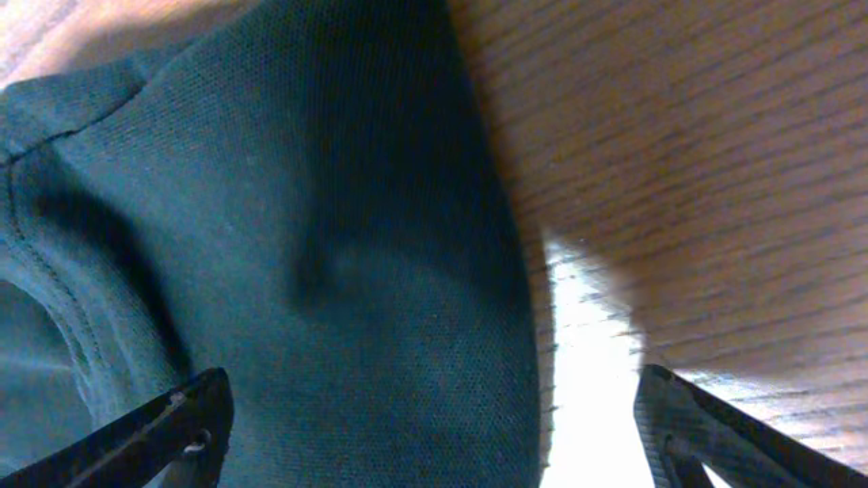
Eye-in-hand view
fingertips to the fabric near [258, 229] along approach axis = 3.5 centimetres
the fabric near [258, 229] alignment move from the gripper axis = left 4.6 centimetres, then up 2.6 centimetres
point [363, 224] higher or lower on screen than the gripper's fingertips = higher
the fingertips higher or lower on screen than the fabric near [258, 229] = lower
